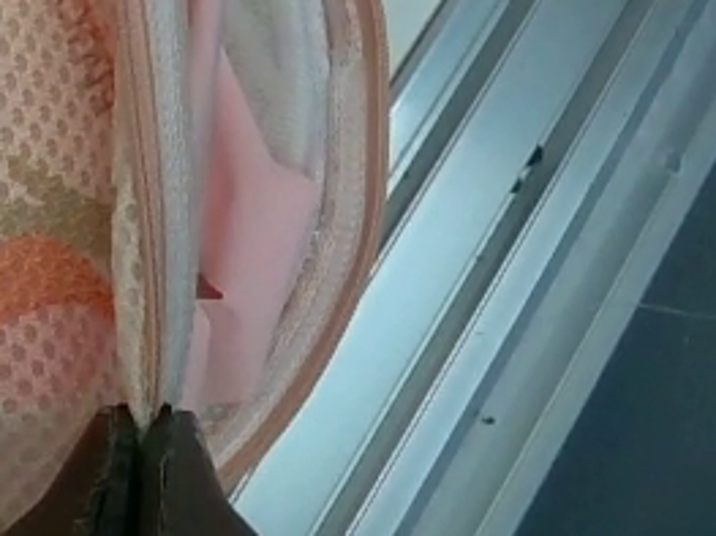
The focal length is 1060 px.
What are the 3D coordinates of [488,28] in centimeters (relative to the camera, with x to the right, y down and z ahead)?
(3.1, -5.8, 26.3)

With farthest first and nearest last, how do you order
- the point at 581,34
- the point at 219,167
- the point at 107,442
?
the point at 581,34 → the point at 219,167 → the point at 107,442

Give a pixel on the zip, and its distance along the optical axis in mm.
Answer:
(153, 104), 148 mm

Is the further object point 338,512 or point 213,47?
point 338,512

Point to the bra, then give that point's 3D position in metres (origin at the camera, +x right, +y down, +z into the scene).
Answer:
[257,167], at (-0.017, -0.017, 0.174)

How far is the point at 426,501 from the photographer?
25.5 cm

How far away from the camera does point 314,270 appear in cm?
18.5

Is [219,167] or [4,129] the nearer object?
[4,129]

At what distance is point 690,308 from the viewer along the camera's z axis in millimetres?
298

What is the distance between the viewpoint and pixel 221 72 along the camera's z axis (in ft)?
0.556

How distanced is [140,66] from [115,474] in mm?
62

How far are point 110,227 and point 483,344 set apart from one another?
0.130m

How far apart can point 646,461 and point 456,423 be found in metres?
0.064

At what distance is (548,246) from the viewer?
0.273m

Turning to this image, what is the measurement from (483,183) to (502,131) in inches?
0.55

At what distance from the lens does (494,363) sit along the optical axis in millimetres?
264

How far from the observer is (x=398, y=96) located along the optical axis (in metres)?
0.251

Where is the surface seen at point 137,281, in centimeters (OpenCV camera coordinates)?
(-3.2, 0.2, 15.0)

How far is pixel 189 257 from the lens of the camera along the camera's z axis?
5.97 inches
